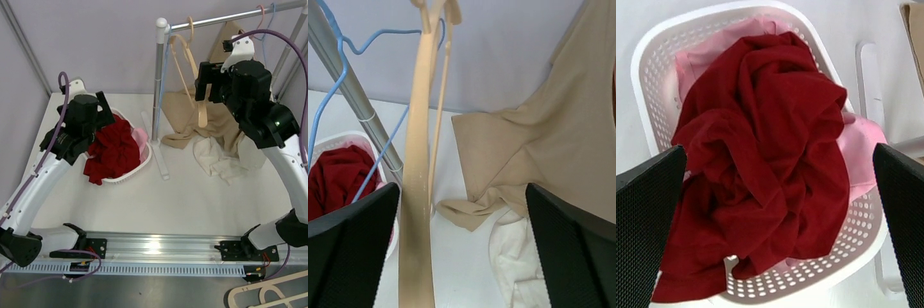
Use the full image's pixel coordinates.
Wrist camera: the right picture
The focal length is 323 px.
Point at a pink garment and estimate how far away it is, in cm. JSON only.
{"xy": [709, 52], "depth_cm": 45.0}
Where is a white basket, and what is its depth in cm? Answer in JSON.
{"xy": [651, 52], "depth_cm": 39.4}
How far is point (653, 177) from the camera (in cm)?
11.3
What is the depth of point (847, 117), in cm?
38.9
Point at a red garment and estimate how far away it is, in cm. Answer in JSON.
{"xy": [763, 151], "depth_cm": 34.5}
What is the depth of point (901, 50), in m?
0.551
